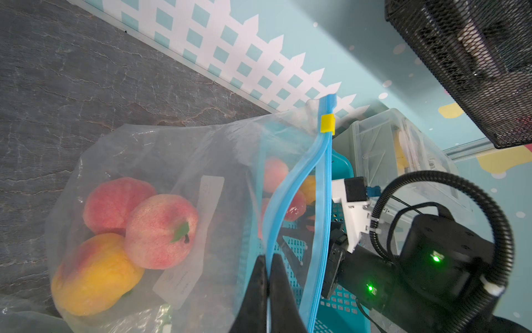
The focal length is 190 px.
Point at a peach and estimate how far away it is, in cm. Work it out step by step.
Pixel: (117, 196)
Edge pixels: (96, 188), (129, 214)
Apparent size = √((129 - 96)² + (214 - 188)²) = 42 px
Real size ≈ 5.5 cm
Depth = focal length · real size / apparent size = 190 · 5.5 / 42 = 24.9 cm
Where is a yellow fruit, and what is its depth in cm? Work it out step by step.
Pixel: (97, 274)
Edge pixels: (74, 252), (116, 301)
Apparent size = √((116 - 74)² + (301 - 252)²) = 65 px
Real size ≈ 7.3 cm
Depth = focal length · real size / apparent size = 190 · 7.3 / 65 = 21.3 cm
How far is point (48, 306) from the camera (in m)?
0.217
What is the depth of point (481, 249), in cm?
15.5
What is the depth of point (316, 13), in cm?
34.5
